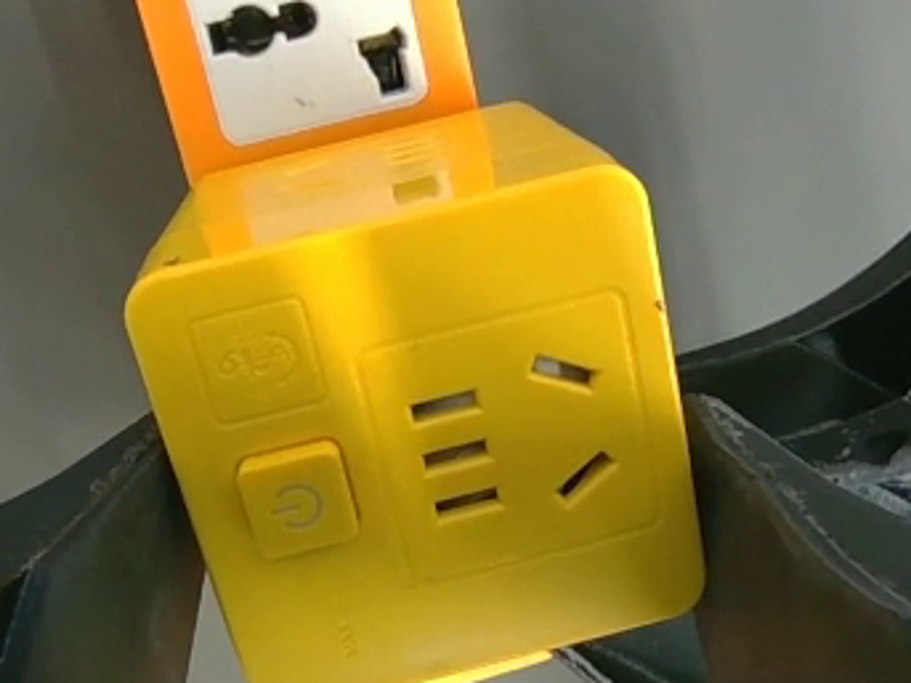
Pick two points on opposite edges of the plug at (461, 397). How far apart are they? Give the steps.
Physical size ≈ 5.5 cm
Opposite edges: (175, 467), (671, 346)
Apparent size = √((671 - 175)² + (467 - 346)²) = 511 px
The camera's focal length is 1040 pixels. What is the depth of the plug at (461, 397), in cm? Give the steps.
Distance from the camera = focal length · physical size / apparent size = 1040 · 5.5 / 511 = 11.2 cm
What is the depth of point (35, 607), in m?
0.085
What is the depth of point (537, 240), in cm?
10.8
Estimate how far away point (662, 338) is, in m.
0.113
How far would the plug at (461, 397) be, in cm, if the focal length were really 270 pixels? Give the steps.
Distance from the camera = focal length · physical size / apparent size = 270 · 5.5 / 511 = 2.9 cm
